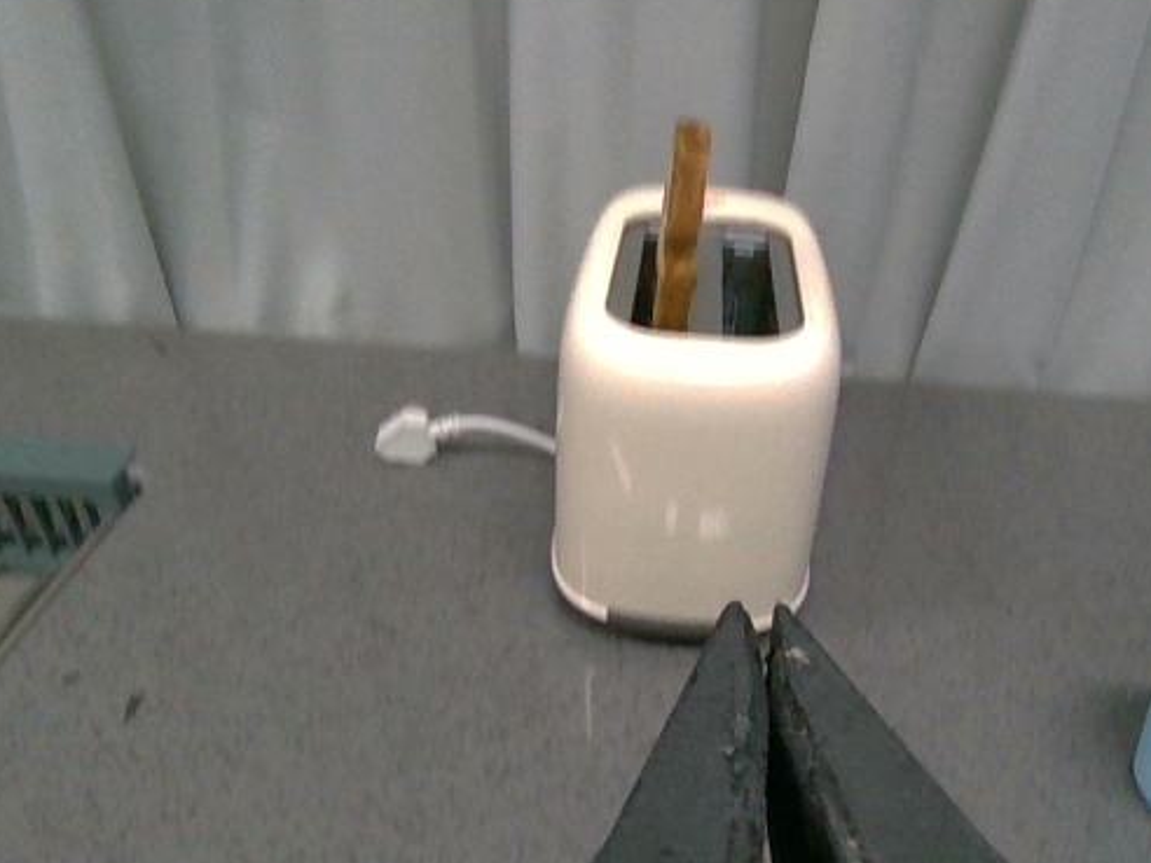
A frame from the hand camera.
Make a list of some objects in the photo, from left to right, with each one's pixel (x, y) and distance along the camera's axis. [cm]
- white power plug: [408, 436]; 58.6 cm
- brown wooden stick: [684, 197]; 38.3 cm
- white toaster: [691, 466]; 41.0 cm

